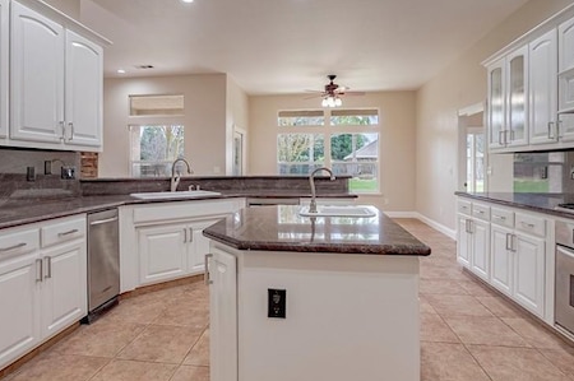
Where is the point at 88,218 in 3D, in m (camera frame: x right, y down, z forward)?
(-1.52, 0.21, 2.62)

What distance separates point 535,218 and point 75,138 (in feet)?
12.0

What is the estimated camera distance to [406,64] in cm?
583

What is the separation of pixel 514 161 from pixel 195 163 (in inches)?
195

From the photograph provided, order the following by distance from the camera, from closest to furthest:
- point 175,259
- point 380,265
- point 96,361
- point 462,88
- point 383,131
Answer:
point 380,265 → point 96,361 → point 175,259 → point 462,88 → point 383,131

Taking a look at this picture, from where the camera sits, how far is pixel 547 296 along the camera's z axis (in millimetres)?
2553

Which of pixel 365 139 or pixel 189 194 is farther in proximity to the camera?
pixel 365 139

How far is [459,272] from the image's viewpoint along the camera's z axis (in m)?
3.98

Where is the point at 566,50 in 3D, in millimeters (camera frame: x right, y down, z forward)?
(2075, -1049, 2561)

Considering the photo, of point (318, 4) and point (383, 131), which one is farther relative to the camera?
point (383, 131)

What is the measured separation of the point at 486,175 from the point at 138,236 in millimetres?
4253

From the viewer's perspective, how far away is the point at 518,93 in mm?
3221

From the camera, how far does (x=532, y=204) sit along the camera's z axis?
2663mm

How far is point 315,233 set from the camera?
1.58 metres

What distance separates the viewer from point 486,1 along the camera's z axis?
11.7 ft

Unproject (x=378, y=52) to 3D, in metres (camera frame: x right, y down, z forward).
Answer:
(1.39, -2.12, 5.19)

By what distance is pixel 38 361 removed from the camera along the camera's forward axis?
217 centimetres

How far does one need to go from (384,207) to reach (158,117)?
17.6 feet

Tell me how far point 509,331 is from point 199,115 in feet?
18.3

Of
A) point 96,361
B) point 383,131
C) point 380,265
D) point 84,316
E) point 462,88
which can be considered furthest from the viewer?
point 383,131

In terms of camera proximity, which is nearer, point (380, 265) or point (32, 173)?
point (380, 265)

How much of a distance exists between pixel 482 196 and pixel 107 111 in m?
6.55

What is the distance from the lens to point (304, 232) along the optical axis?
161 centimetres
